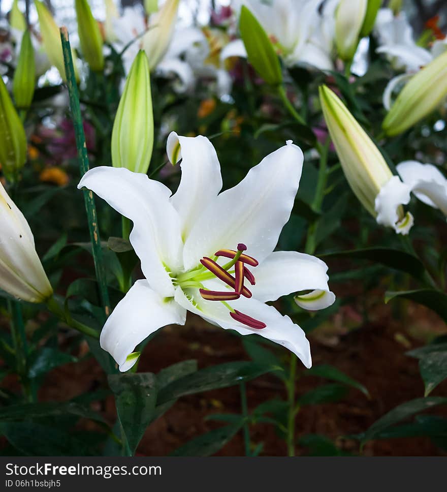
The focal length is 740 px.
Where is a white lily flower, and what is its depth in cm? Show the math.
Location: (210, 248)
Edges: (80, 187), (325, 280)
Size in the image = √((325 − 80)² + (280 − 187)²) = 262 px
Physical size ≈ 18.5 cm
Depth = focal length × physical size ÷ size in the image = 740 × 18.5 ÷ 262 = 52.3 cm
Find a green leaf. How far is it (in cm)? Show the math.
Location: (213, 379)
Edges: (158, 394), (275, 368)
Size in the image = √((275 − 158)² + (394 − 368)²) = 120 px
Physical size ≈ 9.4 cm
Depth = focal length × physical size ÷ size in the image = 740 × 9.4 ÷ 120 = 58.0 cm
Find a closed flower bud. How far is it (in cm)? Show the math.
Location: (365, 166)
Edges: (319, 88), (405, 233)
Size in the image = √((405 − 319)² + (233 − 88)²) = 169 px
Physical size ≈ 13.4 cm
Depth = focal length × physical size ÷ size in the image = 740 × 13.4 ÷ 169 = 58.7 cm
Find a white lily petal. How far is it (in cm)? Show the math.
Location: (258, 312)
Edges: (175, 293), (308, 342)
Size in the image = √((308 − 175)² + (342 − 293)²) = 142 px
Physical size ≈ 9.7 cm
Depth = focal length × physical size ÷ size in the image = 740 × 9.7 ÷ 142 = 50.5 cm
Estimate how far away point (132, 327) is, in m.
0.461
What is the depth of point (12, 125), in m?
0.603
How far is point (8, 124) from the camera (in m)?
0.600
